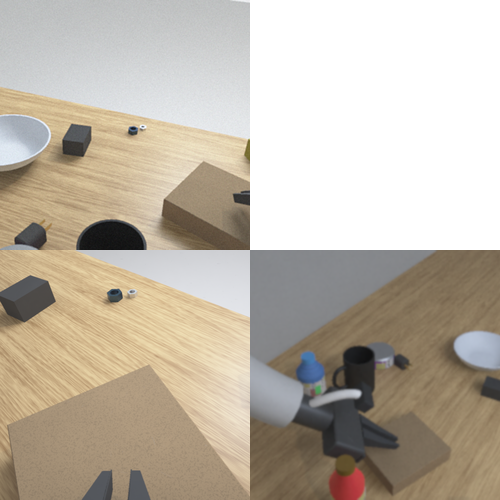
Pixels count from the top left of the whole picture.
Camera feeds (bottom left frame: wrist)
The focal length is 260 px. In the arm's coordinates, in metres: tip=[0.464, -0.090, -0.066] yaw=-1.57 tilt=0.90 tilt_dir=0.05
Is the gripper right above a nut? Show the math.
Nut: at (115, 295)
Spot straight below the gripper: (125, 488)
Gap right in the picture ≈ -0.027 m
Gap up in the picture ≈ 0.271 m
Picture right, in the arm's axes = (cos(yaw), sin(yaw)) = (cos(-1.57), sin(-1.57)) = (0.001, -1.000)
Picture up, in the arm's axes = (-sin(yaw), cos(yaw)) = (1.000, 0.001)
Move = gap right * picture right + gap up * picture up = -0.027 * (0.001, -1.000) + 0.271 * (1.000, 0.001) = (0.271, 0.027) m
Target = tip + move = (0.464, -0.090) + (0.271, 0.027) = (0.735, -0.063) m
Distance to move = sqrt(0.271^2 + 0.027^2) = 0.272 m
Lined up (within 0.02 m)? 0.272 >= 0.02, so no
